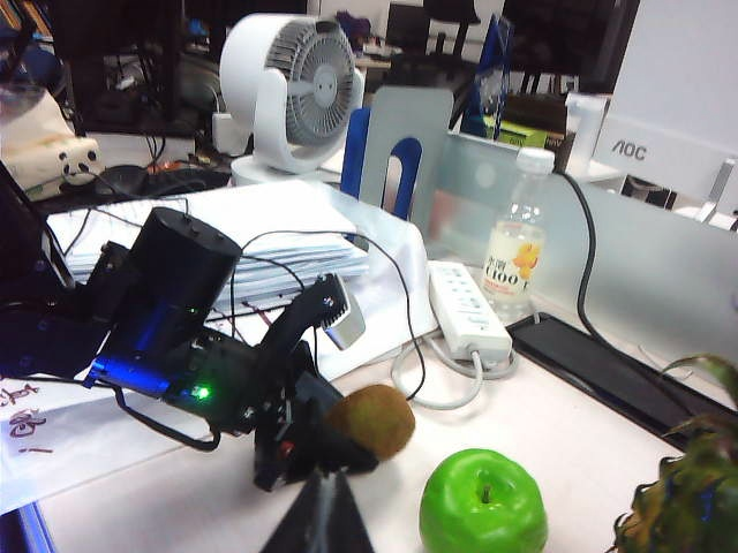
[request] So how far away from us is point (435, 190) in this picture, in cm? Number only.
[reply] 82.2
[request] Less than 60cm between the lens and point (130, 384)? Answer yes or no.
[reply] Yes
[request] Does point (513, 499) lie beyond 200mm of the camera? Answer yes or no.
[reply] Yes
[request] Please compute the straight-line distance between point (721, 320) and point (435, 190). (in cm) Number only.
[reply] 41.8
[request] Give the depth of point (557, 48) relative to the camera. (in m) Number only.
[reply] 4.615
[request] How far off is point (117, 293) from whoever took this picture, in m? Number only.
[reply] 0.299
